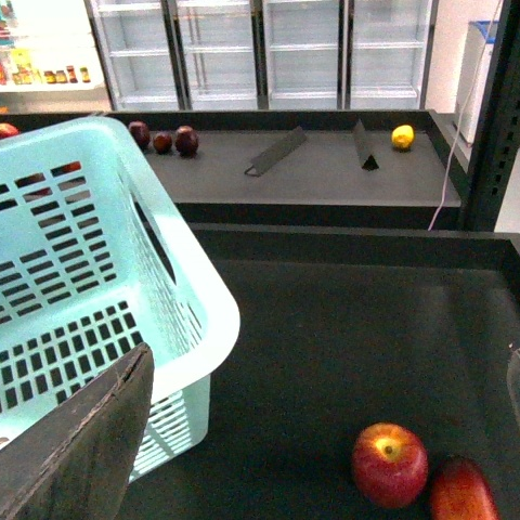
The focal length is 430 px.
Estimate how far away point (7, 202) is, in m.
0.384
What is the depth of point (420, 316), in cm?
71.6
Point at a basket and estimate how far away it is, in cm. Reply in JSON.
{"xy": [55, 249], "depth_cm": 42.2}
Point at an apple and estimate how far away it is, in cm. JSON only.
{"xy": [388, 464], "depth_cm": 44.5}
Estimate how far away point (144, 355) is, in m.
0.094
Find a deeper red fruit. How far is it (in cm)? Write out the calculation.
Location: (463, 492)
Opposite edges: (431, 489), (489, 489)
Apparent span = 489 - 431 = 58 px
Real span ≈ 5.7 cm
Distance from the camera = focal length * real span / apparent span = 430 * 5.7 / 58 = 42.3 cm
